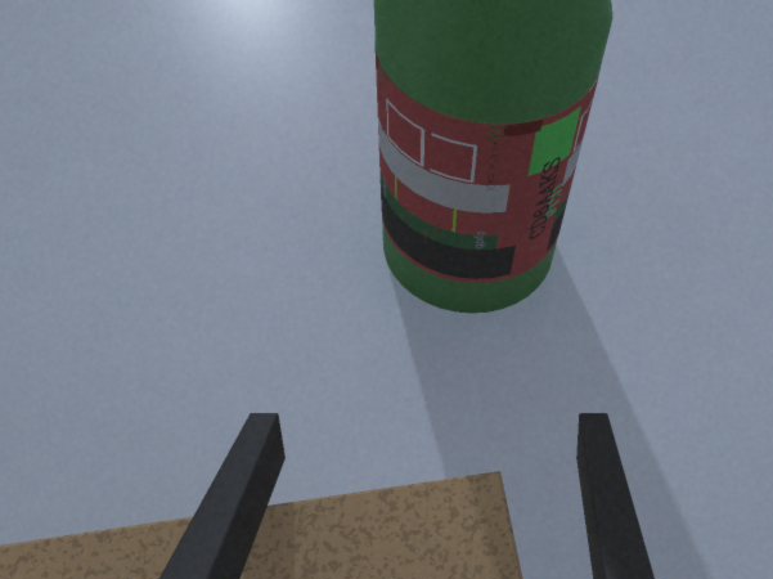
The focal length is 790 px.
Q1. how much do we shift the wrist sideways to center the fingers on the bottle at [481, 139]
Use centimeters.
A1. right: 1.0 cm

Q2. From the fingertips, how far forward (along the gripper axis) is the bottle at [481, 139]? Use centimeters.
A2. ~3.6 cm

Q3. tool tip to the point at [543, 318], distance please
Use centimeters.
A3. ~7.4 cm

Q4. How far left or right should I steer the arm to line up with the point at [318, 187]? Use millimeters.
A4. left: 42 mm

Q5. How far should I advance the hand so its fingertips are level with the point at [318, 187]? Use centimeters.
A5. ~10.5 cm

